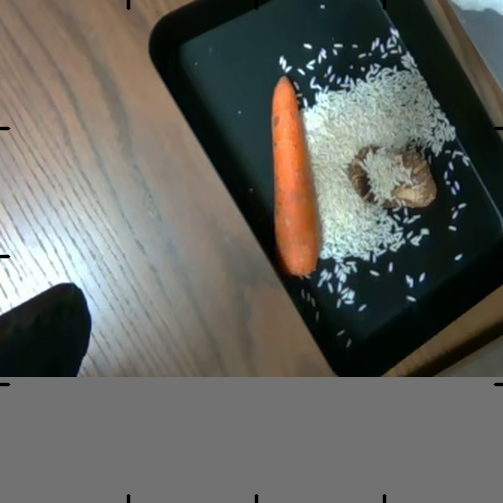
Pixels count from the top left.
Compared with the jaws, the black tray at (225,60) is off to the left.
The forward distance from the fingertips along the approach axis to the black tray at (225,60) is 26.7cm.
